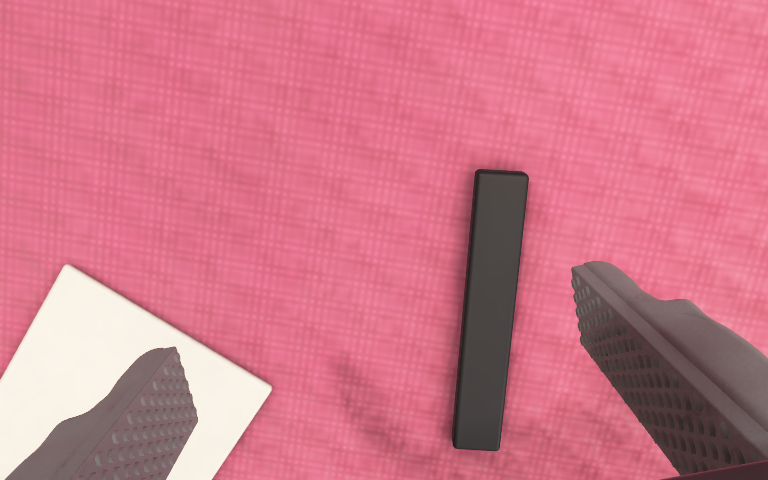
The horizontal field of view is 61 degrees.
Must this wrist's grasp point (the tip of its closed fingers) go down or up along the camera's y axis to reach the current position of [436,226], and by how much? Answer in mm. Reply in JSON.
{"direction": "up", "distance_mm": 36}

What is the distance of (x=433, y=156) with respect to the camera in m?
0.282

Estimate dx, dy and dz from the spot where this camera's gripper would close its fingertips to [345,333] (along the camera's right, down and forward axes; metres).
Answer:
(-0.017, 0.014, 0.119)

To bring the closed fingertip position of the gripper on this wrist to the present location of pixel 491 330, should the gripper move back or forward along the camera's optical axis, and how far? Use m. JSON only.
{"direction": "forward", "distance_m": 0.105}

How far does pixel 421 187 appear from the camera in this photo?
28.5 cm

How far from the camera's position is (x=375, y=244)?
0.958 ft

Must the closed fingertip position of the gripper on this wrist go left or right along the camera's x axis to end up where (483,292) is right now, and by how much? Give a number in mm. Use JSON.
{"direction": "right", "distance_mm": 45}

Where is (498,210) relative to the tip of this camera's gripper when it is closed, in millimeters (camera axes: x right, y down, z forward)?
(50, -42, 93)

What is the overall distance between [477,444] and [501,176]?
0.409 feet

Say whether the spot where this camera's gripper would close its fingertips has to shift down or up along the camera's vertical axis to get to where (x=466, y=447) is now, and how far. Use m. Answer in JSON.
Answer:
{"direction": "down", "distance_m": 0.066}

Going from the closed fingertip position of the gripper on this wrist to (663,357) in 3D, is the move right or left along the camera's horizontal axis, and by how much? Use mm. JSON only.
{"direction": "right", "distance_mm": 52}

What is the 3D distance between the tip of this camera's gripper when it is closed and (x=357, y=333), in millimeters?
120

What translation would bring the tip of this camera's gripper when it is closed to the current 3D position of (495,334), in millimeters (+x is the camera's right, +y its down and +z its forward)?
(51, 12, 106)

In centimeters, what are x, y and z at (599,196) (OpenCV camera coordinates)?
(9.4, -1.9, 28.5)

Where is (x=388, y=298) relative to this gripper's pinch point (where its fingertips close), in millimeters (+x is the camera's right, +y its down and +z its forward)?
(3, -3, 114)

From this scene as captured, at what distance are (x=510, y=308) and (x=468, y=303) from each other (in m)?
0.019

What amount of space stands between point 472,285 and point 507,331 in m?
0.027

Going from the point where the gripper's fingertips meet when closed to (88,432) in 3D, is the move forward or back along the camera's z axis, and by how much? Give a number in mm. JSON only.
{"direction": "back", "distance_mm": 46}

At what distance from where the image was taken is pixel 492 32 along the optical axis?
0.270m

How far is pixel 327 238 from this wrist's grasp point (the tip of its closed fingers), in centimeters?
11.5
